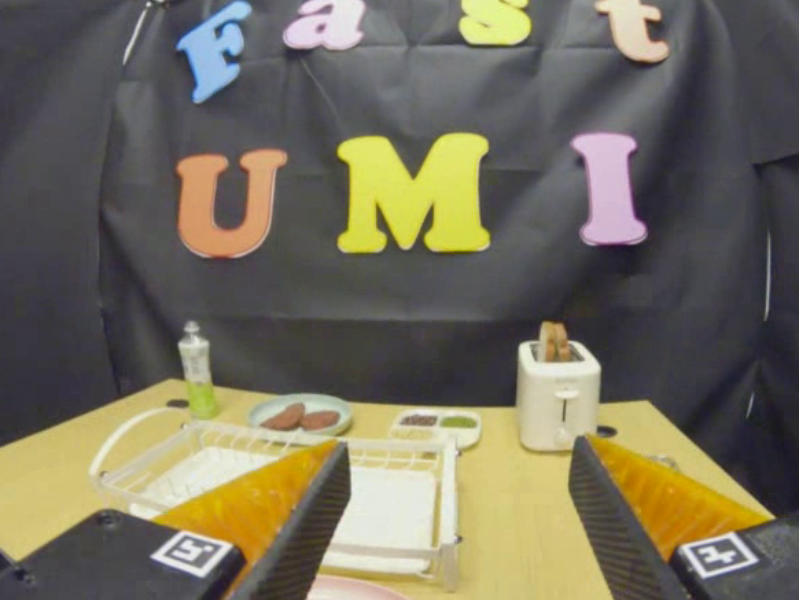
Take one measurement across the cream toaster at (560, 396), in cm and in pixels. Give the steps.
Actual size ≈ 12.7 cm
Edges: (516, 396), (599, 396)
Apparent size = 599 - 516 = 83 px
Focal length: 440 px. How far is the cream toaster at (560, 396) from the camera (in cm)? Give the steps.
Depth = focal length * actual size / apparent size = 440 * 12.7 / 83 = 67.3 cm
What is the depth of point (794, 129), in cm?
79.1
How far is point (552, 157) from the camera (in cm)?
100.4
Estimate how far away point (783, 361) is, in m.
0.871
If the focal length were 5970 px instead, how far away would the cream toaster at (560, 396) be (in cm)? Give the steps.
Depth = focal length * actual size / apparent size = 5970 * 12.7 / 83 = 913.5 cm
